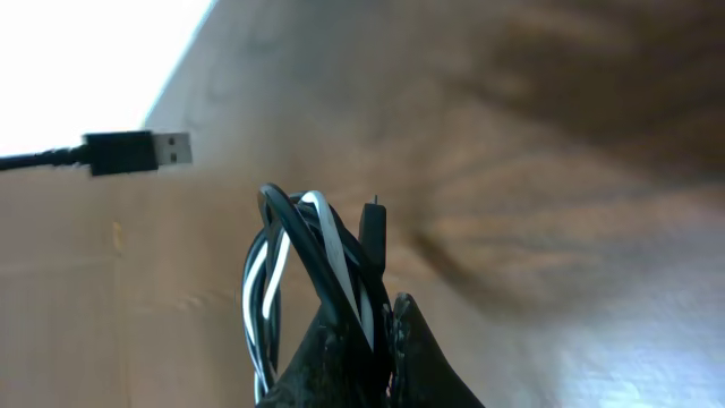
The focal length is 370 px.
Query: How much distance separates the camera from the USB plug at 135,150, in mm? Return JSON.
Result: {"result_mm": 110}
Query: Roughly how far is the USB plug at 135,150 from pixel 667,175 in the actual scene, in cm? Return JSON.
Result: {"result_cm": 18.1}
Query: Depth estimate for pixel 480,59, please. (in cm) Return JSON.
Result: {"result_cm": 18.5}
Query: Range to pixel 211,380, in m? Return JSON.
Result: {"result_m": 0.459}
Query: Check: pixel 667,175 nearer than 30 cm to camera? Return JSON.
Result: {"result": true}
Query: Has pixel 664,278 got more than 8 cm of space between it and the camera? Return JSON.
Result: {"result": true}
